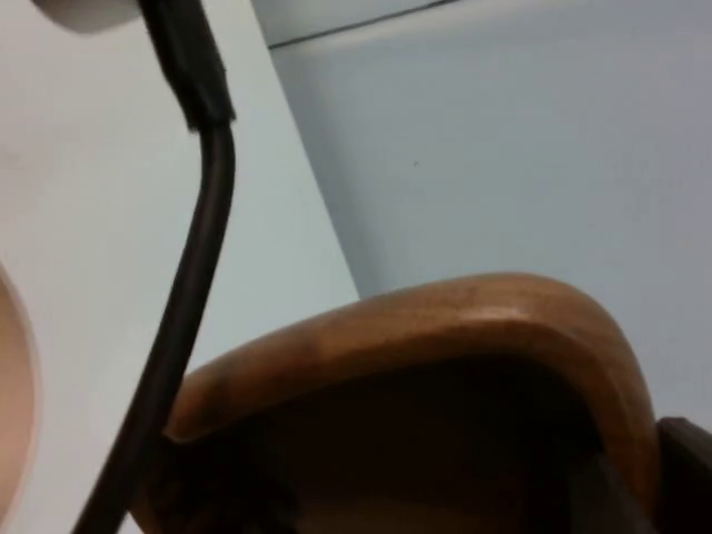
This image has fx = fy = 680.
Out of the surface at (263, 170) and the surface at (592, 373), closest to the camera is the surface at (592, 373).
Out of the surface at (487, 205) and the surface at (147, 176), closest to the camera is the surface at (147, 176).
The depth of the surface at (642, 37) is 40.7 centimeters.
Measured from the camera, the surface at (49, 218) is 35.7 centimeters away.
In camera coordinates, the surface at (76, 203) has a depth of 36.9 centimeters.
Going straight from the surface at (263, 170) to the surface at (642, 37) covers 26.3 centimeters.
